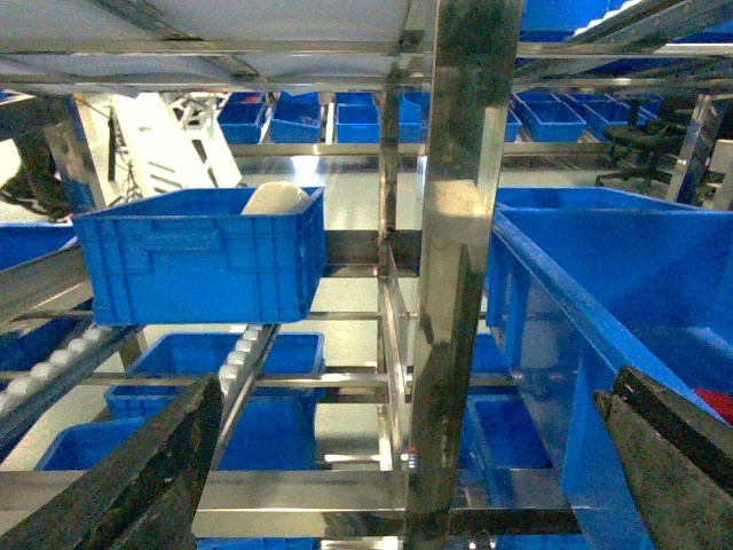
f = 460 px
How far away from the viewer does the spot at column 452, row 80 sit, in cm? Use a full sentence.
The spot at column 452, row 80 has a depth from the camera of 21.8 centimetres.
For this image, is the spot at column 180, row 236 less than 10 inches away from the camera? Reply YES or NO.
NO
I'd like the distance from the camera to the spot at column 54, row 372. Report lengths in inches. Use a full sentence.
The estimated depth of the spot at column 54, row 372 from the camera is 22.5 inches.
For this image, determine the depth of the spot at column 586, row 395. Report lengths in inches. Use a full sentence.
In camera coordinates, the spot at column 586, row 395 has a depth of 12.8 inches.
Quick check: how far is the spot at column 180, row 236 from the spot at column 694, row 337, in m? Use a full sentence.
The Euclidean distance from the spot at column 180, row 236 to the spot at column 694, row 337 measures 0.711 metres.
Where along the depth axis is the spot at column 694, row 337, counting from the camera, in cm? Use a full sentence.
The spot at column 694, row 337 appears at a camera distance of 63.0 centimetres.
